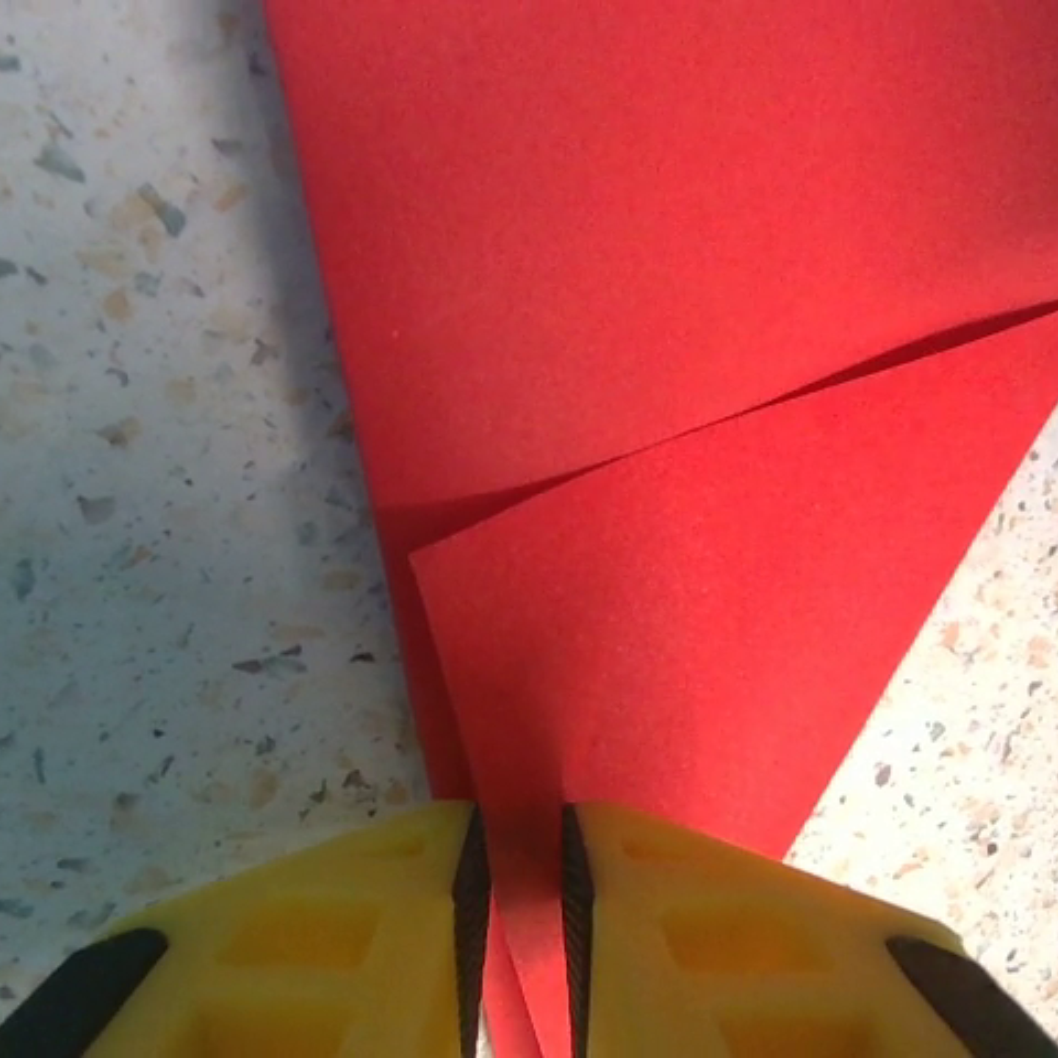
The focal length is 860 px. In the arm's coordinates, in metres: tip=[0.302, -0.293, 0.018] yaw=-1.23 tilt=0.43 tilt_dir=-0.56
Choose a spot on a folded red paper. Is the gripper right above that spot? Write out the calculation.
Folded red paper: at (693, 331)
Spot straight below the gripper: (515, 828)
Error right in the image ≈ 0.020 m
Error up in the image ≈ 0.054 m
Image right, in the arm's axes = (cos(yaw), sin(yaw)) = (cos(-1.23), sin(-1.23)) = (0.334, -0.942)
Image up, in the arm's axes = (-sin(yaw), cos(yaw)) = (0.942, 0.334)
Move = error right × image right + error up × image up = 0.020 × (0.334, -0.942) + 0.054 × (0.942, 0.334) = (0.058, -0.001) m
New position = tip + move = (0.302, -0.293) + (0.058, -0.001) = (0.360, -0.294) m
Length of the move = √(0.058² + (-0.001)²) = 0.058 m
Lined up (within 0.02 m)? 0.058 ≥ 0.02, so no
